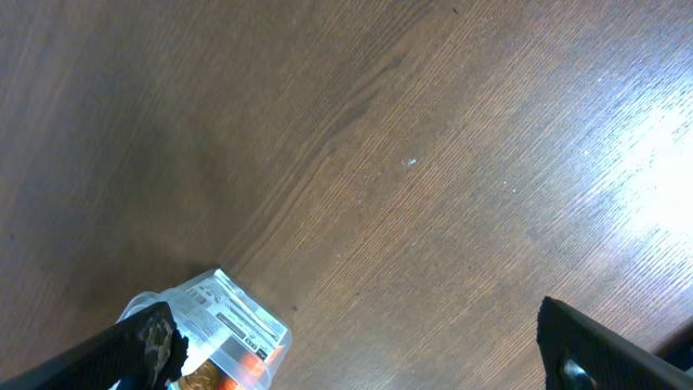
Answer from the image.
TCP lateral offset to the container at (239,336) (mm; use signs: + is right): -90
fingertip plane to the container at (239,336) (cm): 15.0
